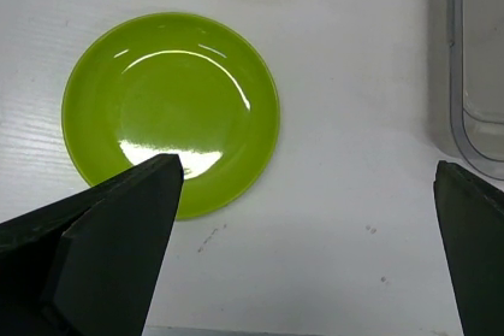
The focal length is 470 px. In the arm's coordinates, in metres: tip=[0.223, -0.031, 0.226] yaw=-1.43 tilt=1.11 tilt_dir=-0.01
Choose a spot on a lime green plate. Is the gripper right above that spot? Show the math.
Lime green plate: pixel (173, 105)
Spot straight below the gripper: (237, 192)
Offset right in the image ≈ -0.049 m
Offset up in the image ≈ 0.065 m
Image right, in the arm's axes = (cos(yaw), sin(yaw)) = (cos(-1.43), sin(-1.43)) = (0.140, -0.990)
Image up, in the arm's axes = (-sin(yaw), cos(yaw)) = (0.990, 0.140)
Move = offset right · image right + offset up · image up = -0.049 · (0.140, -0.990) + 0.065 · (0.990, 0.140) = (0.057, 0.058) m
Target = tip + move = (0.223, -0.031) + (0.057, 0.058) = (0.280, 0.027) m
Length of the move = √(0.057² + 0.058²) = 0.081 m
Lined up (within 0.02 m)? 0.081 ≥ 0.02, so no
